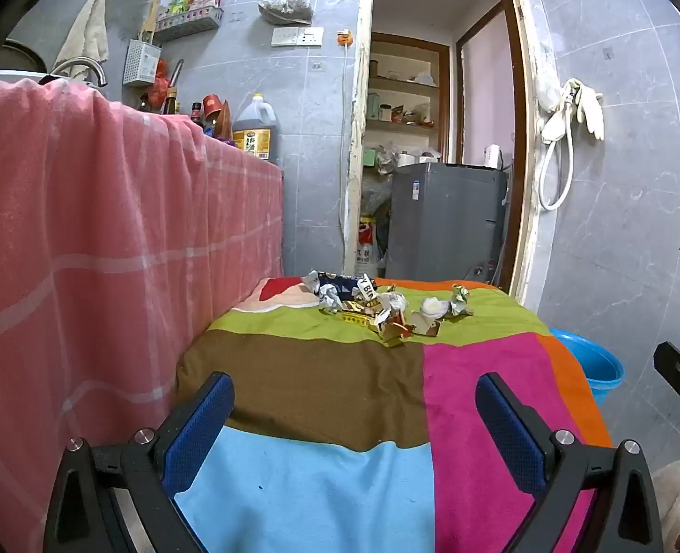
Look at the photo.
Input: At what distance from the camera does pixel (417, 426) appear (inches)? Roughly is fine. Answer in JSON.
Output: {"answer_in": 8}
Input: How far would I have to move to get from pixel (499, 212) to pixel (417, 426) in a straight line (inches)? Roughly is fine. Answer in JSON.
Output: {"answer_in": 56}
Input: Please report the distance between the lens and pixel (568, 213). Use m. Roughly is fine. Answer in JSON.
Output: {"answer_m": 0.84}
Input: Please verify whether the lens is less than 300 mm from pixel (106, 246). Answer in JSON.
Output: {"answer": true}
